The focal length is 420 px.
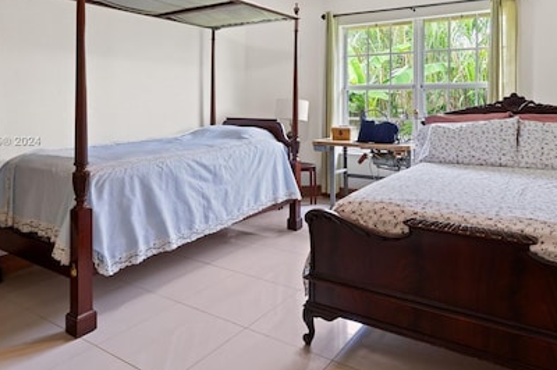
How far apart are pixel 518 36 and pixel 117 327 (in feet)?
13.2

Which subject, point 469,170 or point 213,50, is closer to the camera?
point 469,170

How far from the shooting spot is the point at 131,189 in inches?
97.3

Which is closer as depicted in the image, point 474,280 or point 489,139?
point 474,280

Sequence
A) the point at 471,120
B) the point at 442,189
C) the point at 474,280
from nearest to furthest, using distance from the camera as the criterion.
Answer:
1. the point at 474,280
2. the point at 442,189
3. the point at 471,120

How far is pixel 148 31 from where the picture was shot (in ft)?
12.5

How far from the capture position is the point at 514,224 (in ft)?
5.14

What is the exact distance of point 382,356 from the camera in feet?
6.49

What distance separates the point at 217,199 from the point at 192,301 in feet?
2.48

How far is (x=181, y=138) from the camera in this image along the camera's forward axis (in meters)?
3.75

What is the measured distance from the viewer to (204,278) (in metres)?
2.91

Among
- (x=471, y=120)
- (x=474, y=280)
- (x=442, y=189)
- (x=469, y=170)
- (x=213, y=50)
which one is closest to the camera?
(x=474, y=280)

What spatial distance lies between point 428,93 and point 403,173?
87.9 inches

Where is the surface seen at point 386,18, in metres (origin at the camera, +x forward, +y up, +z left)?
(4.46, 1.88, -1.22)

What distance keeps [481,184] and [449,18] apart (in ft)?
8.85

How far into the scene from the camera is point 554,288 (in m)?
1.46

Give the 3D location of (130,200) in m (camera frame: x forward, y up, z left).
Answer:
(2.46, -0.08, 0.84)

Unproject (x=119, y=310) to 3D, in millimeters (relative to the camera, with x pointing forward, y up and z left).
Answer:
(2510, -695, 889)

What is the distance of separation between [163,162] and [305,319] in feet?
4.35

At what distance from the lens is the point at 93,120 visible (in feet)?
11.4

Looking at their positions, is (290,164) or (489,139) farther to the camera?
(290,164)

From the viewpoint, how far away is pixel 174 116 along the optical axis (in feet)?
13.7

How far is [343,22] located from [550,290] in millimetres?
4025
